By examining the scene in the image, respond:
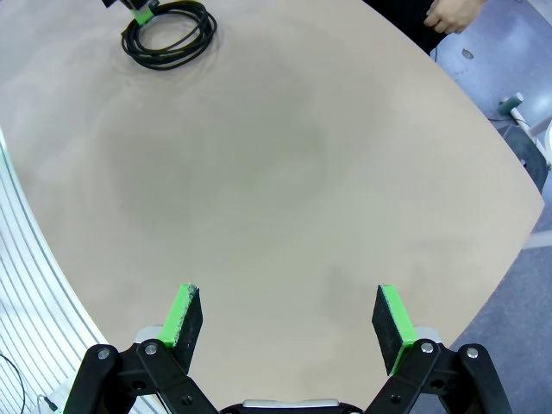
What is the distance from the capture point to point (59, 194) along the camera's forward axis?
34.9 centimetres

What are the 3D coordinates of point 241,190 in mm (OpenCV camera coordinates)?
(-42, -31, 356)

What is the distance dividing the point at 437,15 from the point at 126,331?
77.4 cm

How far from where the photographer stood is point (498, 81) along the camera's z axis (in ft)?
4.641

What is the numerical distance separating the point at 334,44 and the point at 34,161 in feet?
1.552

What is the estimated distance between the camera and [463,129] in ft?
1.240

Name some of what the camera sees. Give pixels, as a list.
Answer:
- cable (168, 32)

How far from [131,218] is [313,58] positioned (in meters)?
0.318

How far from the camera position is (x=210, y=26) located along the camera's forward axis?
38.2 centimetres

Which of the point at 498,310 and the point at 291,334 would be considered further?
the point at 498,310

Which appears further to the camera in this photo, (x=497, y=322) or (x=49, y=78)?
(x=497, y=322)

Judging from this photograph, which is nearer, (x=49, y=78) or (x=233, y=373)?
(x=233, y=373)

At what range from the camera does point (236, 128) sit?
1.209 feet

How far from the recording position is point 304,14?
0.403m

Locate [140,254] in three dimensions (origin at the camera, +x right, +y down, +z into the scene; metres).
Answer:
(-0.163, 0.043, 0.341)

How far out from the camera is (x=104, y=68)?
0.383m

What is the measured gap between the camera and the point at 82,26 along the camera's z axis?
39.9 centimetres

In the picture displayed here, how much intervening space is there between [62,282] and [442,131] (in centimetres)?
57.7
